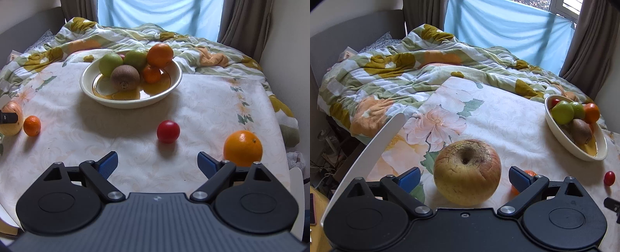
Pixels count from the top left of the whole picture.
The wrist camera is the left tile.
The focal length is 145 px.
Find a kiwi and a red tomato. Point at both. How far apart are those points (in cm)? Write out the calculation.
Kiwi: pixel (125, 77), depth ≈ 22.9 cm
Red tomato: pixel (168, 131), depth ≈ 18.6 cm
Offset across the image ≈ 10.8 cm
Depth offset = 22.9 - 18.6 = 4.3 cm
Total distance = sqrt(offset across the image^2 + depth offset^2) = sqrt(10.8^2 + 4.3^2) = 11.6 cm
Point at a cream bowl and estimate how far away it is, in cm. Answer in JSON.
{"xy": [108, 101], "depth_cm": 19.9}
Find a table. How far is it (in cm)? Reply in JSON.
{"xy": [203, 101], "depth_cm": 26.0}
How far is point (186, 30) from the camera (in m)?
1.231
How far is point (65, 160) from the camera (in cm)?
16.9
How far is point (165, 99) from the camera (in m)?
0.255
